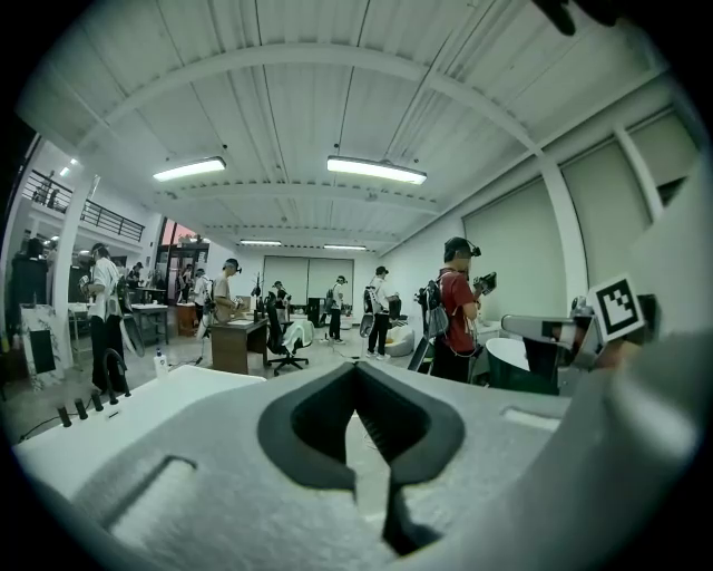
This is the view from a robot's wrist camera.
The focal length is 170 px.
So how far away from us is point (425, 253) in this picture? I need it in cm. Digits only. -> 378.6
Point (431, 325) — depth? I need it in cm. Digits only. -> 111.1
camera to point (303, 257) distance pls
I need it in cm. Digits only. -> 499.3
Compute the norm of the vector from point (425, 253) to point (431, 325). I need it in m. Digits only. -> 3.042
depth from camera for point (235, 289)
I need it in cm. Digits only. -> 482.3
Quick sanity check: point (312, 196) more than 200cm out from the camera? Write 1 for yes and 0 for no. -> 1
